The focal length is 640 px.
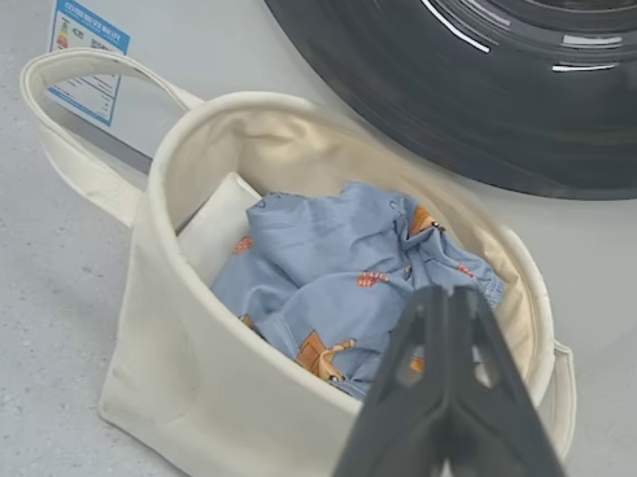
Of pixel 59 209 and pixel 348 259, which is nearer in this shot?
pixel 348 259

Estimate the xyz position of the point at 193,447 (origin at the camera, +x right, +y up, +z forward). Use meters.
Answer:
(-0.085, -0.149, 0.483)

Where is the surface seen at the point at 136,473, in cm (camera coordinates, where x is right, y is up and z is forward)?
(-13.1, -17.7, 51.7)

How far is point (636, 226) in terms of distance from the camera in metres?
0.51

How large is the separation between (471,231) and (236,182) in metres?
0.20

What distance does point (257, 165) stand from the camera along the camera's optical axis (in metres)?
0.56

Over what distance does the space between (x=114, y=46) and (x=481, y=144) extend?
1.109 feet

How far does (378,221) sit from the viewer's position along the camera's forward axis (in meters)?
0.48

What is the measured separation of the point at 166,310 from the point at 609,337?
42.9 cm

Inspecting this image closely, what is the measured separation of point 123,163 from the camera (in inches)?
26.64

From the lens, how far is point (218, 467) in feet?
1.58

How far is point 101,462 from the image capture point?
515 millimetres

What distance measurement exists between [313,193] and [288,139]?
0.185ft

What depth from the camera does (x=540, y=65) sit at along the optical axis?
0.46 metres

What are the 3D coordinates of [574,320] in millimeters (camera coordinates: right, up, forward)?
(255, -85, 609)

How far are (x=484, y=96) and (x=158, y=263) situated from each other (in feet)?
0.84

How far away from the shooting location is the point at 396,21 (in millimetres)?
466

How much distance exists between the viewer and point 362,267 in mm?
463

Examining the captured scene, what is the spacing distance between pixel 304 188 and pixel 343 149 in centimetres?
5.1
